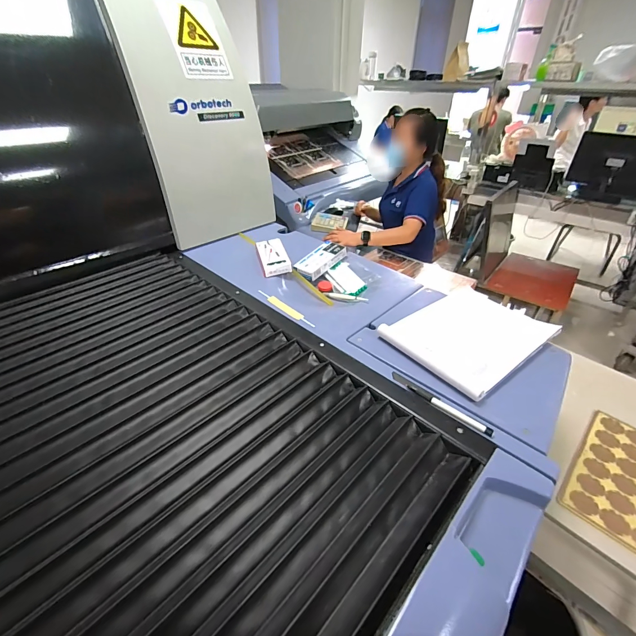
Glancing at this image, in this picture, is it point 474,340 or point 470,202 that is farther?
point 470,202

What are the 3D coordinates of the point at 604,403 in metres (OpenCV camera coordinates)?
(0.712, 0.212, 0.841)

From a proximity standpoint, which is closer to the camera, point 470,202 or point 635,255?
point 635,255

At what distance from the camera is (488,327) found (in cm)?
67.5

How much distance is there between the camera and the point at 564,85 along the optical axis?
1.952m

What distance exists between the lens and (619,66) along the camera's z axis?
178.4 centimetres

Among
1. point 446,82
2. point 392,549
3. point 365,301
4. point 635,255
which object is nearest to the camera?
point 392,549

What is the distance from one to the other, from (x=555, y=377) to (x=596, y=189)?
2.166 m

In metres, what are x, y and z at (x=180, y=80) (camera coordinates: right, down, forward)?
(-0.359, -0.623, 0.885)

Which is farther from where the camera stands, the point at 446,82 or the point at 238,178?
the point at 446,82

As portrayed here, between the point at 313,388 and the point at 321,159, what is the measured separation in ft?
6.061

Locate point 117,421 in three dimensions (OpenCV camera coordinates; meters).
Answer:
(-0.301, 0.156, 0.508)

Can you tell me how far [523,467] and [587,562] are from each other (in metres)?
1.081

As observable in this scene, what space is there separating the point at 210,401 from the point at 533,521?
0.474 meters

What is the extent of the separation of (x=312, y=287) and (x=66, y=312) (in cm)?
54.9

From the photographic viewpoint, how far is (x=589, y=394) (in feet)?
2.782

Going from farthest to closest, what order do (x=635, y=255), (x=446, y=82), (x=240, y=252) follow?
(x=446, y=82) → (x=635, y=255) → (x=240, y=252)

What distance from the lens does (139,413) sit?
1.717ft

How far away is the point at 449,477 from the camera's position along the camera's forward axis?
0.449m

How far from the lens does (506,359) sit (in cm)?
59.9

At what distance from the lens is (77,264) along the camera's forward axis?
840mm

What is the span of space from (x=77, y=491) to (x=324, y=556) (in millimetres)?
318

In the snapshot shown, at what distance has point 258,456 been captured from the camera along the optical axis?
479 mm
